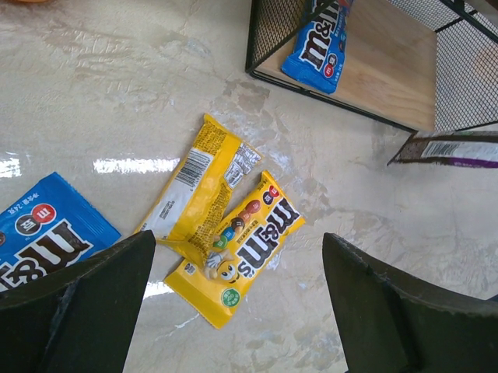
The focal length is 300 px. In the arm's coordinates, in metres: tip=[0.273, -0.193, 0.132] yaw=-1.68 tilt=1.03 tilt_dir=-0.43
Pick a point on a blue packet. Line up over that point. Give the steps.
Blue packet: at (52, 229)
Where the gripper would land: (183, 232)
Error right in the image ~ -0.087 m
Error up in the image ~ 0.003 m
Image right, in the arm's axes = (cos(yaw), sin(yaw)) = (cos(-1.68), sin(-1.68)) = (-0.109, -0.994)
Image up, in the arm's axes = (-sin(yaw), cos(yaw)) = (0.994, -0.109)
Move = error right * image right + error up * image up = -0.087 * (-0.109, -0.994) + 0.003 * (0.994, -0.109) = (0.012, 0.086) m
New position = tip + move = (0.273, -0.193) + (0.012, 0.086) = (0.285, -0.107) m
Distance to move = sqrt(0.012**2 + 0.086**2) = 0.087 m
Lined up before the move (within 0.02 m)? 0.087 >= 0.02, so no
